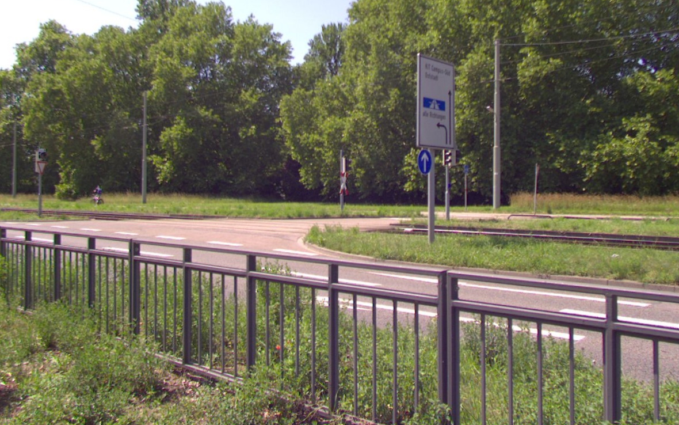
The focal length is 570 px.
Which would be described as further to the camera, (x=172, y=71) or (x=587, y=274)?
(x=172, y=71)

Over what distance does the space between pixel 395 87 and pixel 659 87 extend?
63.5 ft

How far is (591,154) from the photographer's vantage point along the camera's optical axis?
3790cm

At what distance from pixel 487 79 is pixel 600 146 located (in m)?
8.64

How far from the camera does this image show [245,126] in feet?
206

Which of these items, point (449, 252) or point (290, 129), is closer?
point (449, 252)

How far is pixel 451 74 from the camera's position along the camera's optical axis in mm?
13912

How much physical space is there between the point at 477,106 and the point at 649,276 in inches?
1307

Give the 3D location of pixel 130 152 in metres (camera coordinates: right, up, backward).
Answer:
(-23.68, 6.58, -64.46)

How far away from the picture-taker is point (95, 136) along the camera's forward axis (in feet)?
222

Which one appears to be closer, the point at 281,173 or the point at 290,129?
the point at 290,129

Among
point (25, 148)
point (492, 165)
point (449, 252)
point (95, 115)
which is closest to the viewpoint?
point (449, 252)

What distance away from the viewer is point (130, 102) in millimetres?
68815

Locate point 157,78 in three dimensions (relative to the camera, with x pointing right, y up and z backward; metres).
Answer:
(-20.55, 14.69, -63.70)

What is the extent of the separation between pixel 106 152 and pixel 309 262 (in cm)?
5706

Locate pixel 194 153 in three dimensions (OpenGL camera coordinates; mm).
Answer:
(-15544, 6190, -61133)

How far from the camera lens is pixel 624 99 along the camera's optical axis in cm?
4277

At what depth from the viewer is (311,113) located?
54.3 meters

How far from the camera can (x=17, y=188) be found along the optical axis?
79.3 meters

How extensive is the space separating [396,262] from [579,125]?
3239cm

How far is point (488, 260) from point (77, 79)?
63.6m

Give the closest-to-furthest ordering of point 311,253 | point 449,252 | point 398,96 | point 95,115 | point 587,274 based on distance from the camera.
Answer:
1. point 587,274
2. point 449,252
3. point 311,253
4. point 398,96
5. point 95,115

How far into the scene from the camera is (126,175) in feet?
215
